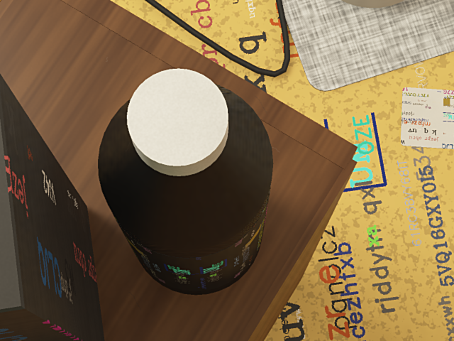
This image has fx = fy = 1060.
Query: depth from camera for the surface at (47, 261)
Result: 34.7 cm
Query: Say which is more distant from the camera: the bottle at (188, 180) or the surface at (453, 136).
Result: the surface at (453, 136)
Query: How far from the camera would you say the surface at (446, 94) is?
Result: 94.9 cm
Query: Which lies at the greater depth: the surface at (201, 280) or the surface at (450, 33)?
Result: the surface at (450, 33)
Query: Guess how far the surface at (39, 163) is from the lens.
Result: 36.2 cm
